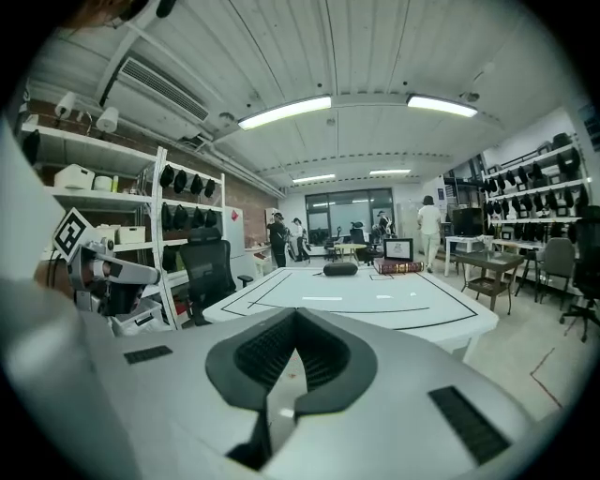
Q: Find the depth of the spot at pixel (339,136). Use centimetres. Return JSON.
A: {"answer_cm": 251}
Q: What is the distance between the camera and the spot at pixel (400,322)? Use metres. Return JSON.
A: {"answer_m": 0.27}
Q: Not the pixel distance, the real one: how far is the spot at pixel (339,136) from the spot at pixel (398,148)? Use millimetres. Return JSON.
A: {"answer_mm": 1653}
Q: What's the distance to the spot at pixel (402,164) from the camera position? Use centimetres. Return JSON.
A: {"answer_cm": 343}
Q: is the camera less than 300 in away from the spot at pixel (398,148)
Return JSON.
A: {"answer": true}
